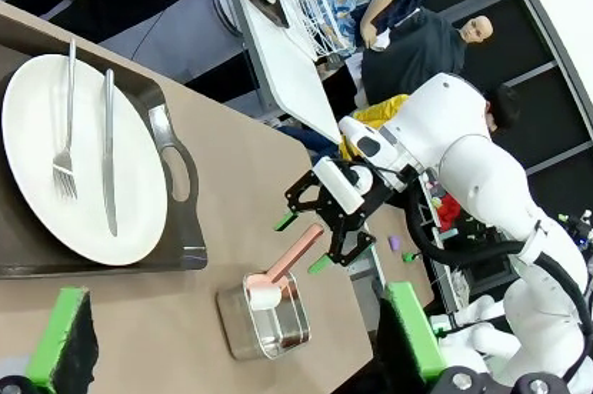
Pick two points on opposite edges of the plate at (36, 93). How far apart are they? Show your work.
True span ≈ 25.2 cm
Opposite edges: (25, 63), (142, 257)
Span in the image = √((142 − 25)² + (257 − 63)²) = 227 px
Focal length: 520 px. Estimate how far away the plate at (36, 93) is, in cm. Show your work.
Depth = focal length × true span / span in the image = 520 × 25.2 / 227 = 57.7 cm
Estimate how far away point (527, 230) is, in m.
0.594
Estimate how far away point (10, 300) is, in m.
0.421
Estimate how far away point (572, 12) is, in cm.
321.9
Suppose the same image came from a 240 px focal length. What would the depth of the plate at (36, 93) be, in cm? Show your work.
Depth = focal length × true span / span in the image = 240 × 25.2 / 227 = 26.6 cm
